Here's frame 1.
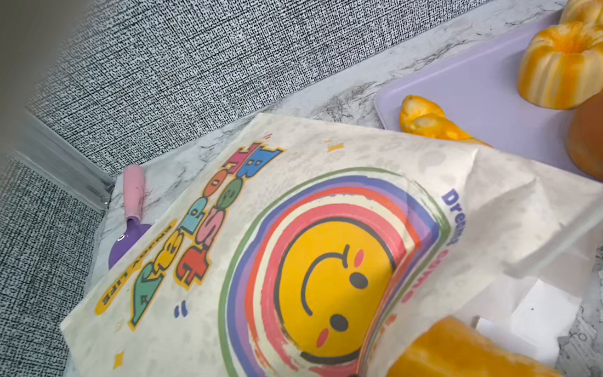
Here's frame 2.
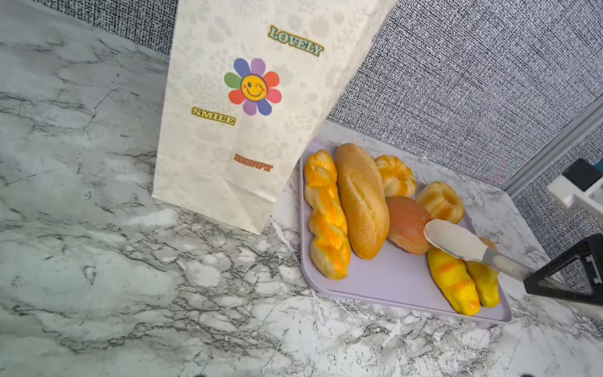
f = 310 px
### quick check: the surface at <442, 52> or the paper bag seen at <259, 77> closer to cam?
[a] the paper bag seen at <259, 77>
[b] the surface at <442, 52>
[a]

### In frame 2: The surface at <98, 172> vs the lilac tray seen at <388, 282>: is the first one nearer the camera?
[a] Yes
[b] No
[a]

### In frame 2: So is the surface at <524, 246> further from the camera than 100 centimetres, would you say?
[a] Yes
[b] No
[b]

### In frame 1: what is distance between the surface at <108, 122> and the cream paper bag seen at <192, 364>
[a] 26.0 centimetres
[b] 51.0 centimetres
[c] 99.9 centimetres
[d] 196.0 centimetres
[b]

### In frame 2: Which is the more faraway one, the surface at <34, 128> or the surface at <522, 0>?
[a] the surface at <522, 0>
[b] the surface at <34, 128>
[a]

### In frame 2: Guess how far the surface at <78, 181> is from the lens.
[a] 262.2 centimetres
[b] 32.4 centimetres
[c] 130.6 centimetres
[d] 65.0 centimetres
[b]

